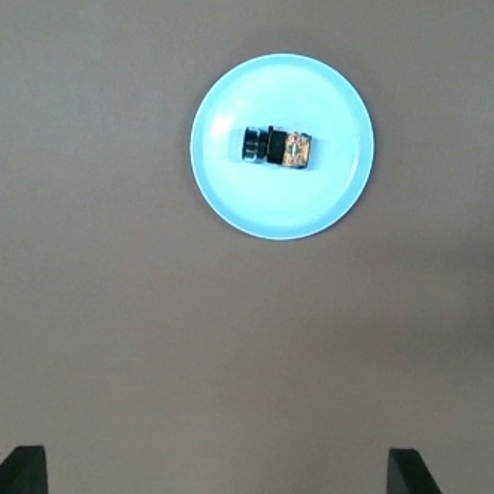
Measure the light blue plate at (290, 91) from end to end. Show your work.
True size ~ 18.6 cm
Endpoints: (282, 54), (282, 239)
Size in pixels = 239 - 54 = 185 px
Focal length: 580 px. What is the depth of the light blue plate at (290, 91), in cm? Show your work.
Distance from the camera = focal length * true size / size in pixels = 580 * 18.6 / 185 = 58.3 cm
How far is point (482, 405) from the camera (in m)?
0.64
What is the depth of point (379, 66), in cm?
58.7
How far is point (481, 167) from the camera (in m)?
0.60
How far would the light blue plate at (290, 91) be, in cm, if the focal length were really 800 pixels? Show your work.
Distance from the camera = focal length * true size / size in pixels = 800 * 18.6 / 185 = 80.4 cm
